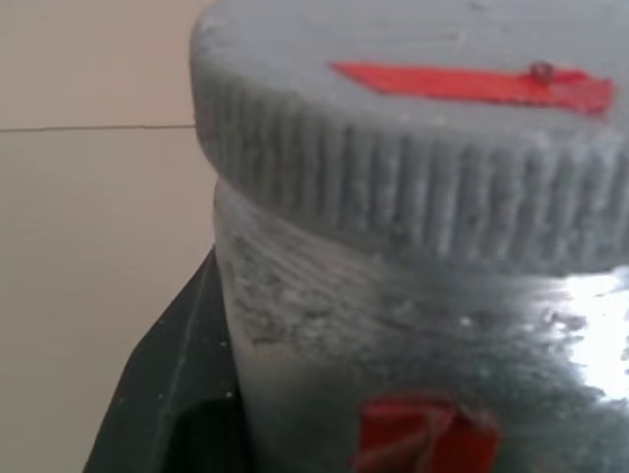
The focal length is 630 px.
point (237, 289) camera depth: 60 millimetres
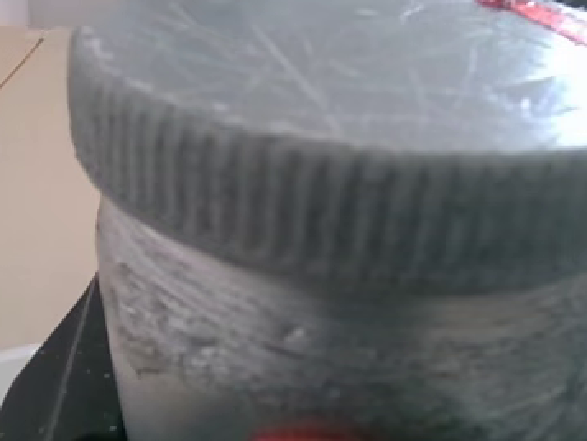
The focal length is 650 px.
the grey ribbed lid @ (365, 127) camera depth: 53 millimetres
